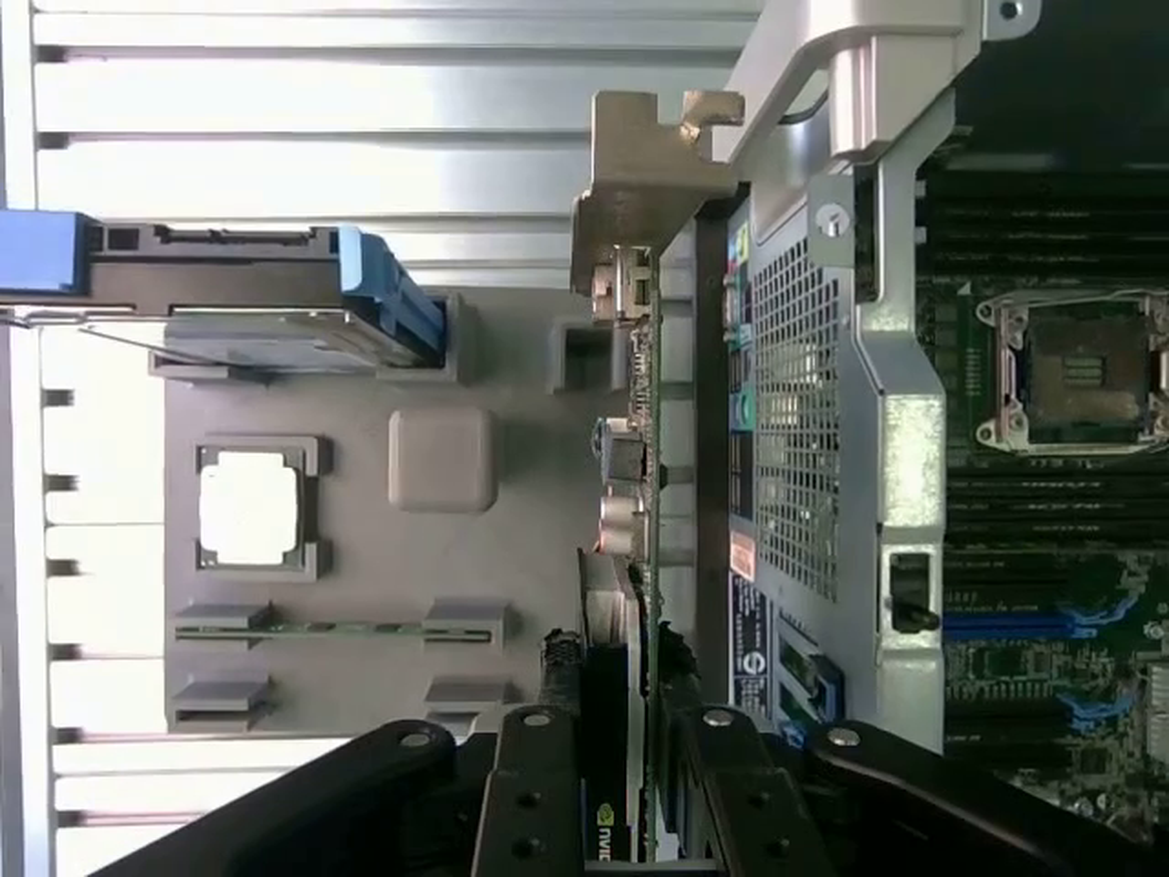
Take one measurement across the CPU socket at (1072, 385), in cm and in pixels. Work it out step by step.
Actual size ≈ 7.5 cm
Endpoints: (1072, 291), (1072, 454)
Size in the image = 454 − 291 = 163 px
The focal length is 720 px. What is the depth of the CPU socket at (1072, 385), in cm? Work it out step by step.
Depth = focal length × actual size / size in the image = 720 × 7.5 / 163 = 33.1 cm
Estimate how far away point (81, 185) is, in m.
0.338
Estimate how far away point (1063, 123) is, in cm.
28.0
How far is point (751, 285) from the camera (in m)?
0.296
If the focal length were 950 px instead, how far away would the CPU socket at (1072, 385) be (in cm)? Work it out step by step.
Depth = focal length × actual size / size in the image = 950 × 7.5 / 163 = 43.7 cm
